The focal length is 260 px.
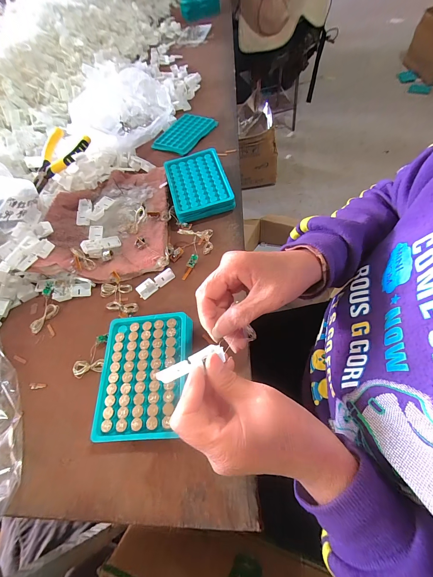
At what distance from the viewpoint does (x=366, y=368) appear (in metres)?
0.224

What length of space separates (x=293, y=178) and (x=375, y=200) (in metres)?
1.332

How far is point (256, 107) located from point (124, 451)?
1679mm

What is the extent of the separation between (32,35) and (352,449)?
1164mm

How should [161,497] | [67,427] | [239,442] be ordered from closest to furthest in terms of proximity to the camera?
[239,442] → [161,497] → [67,427]

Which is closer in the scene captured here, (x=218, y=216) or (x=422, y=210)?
(x=422, y=210)

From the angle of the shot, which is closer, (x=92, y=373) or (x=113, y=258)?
(x=92, y=373)

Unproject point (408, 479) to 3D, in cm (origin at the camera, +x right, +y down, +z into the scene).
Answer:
(12.7, 12.7, 16.9)

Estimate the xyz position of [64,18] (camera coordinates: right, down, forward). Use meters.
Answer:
(-0.434, -0.770, 0.729)

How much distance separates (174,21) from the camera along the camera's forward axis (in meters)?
0.890

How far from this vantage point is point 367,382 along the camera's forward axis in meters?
0.211

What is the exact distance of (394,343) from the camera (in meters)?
0.205

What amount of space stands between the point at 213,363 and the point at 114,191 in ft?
1.348

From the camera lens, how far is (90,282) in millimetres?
377

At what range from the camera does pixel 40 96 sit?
66.5 centimetres

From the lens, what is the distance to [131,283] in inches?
14.98

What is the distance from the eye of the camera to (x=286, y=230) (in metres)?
1.142

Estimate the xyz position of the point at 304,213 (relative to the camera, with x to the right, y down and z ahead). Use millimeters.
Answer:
(492, -419, 1426)

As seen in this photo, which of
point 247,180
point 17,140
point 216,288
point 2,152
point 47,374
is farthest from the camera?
point 247,180

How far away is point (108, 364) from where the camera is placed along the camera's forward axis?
0.288 metres

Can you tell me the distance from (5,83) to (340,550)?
103.5 centimetres

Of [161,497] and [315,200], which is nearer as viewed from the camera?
[161,497]

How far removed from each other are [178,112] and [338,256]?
1.848 ft
